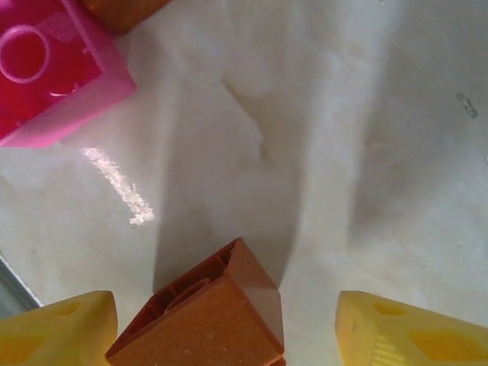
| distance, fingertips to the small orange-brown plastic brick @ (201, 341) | 0.8 in |
